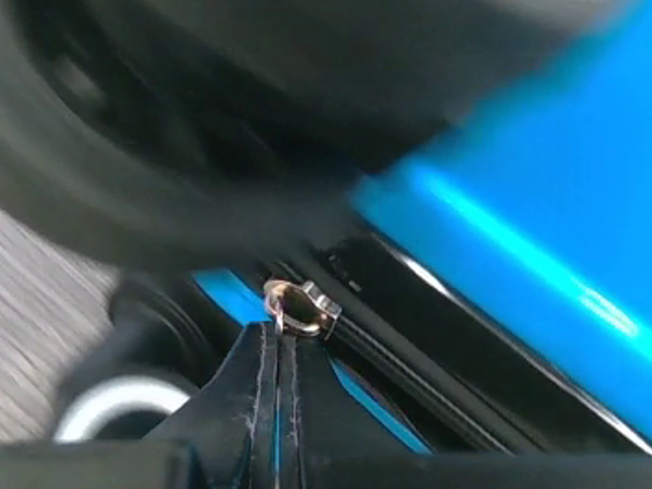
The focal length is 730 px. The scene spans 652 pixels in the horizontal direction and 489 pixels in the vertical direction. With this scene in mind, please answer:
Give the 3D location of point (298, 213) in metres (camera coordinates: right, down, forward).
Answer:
(-0.003, -0.003, 0.078)

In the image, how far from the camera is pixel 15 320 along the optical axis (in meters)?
0.244

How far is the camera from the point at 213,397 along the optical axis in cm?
10.4

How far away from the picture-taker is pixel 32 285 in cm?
25.4

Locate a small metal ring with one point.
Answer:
(303, 307)

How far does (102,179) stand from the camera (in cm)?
6.9

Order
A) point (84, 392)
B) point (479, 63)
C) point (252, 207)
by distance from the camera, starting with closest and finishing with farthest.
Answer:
point (479, 63)
point (252, 207)
point (84, 392)

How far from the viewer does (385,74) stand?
0.182 ft

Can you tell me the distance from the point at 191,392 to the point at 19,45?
14.1 centimetres

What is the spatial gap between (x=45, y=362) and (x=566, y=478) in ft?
0.761

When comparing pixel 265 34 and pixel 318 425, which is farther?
pixel 318 425

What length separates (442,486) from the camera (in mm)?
34

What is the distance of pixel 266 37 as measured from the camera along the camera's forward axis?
53 mm

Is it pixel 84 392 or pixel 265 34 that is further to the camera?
pixel 84 392

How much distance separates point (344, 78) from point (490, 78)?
0.012 metres

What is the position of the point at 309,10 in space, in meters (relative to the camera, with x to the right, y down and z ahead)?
(-0.001, -0.016, 0.050)

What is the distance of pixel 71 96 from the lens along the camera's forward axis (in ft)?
0.221

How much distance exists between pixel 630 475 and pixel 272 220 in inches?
1.92
